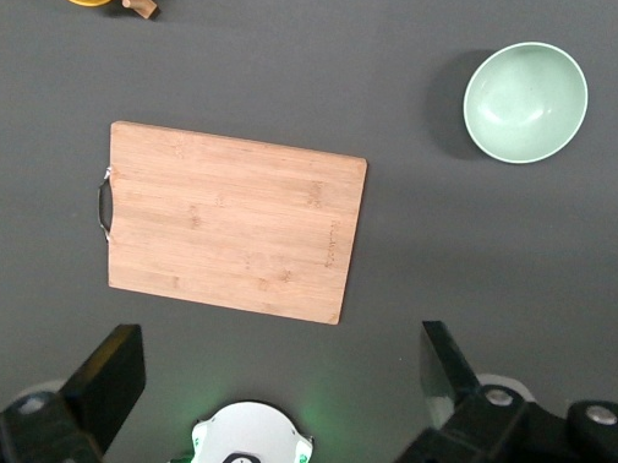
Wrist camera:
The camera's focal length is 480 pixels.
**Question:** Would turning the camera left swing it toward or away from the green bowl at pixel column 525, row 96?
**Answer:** away from

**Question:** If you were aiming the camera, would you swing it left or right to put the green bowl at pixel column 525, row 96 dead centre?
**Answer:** right

